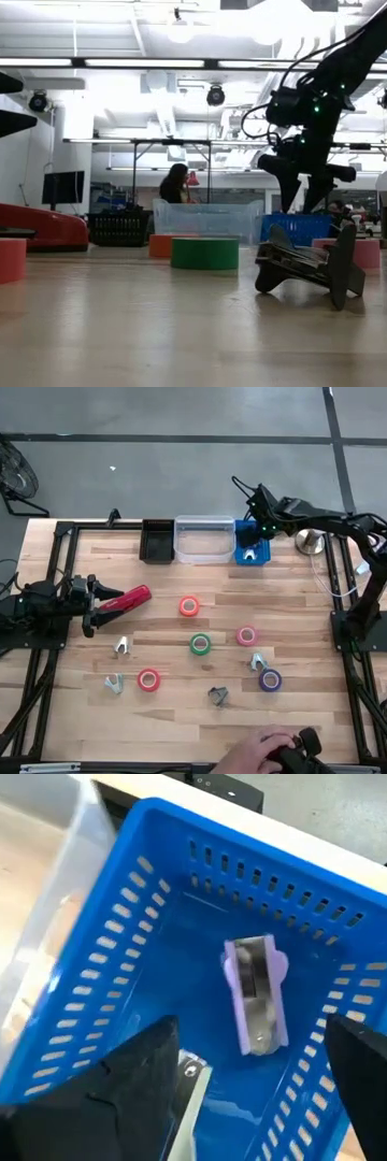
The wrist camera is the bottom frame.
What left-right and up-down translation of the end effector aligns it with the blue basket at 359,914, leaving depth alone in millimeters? Right: 40 millimetres, up: 29 millimetres
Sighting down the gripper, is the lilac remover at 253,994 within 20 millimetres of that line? Yep
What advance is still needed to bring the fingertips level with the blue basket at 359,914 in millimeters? Roughly 33 millimetres
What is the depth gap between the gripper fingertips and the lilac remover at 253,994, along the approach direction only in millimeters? Roughly 43 millimetres
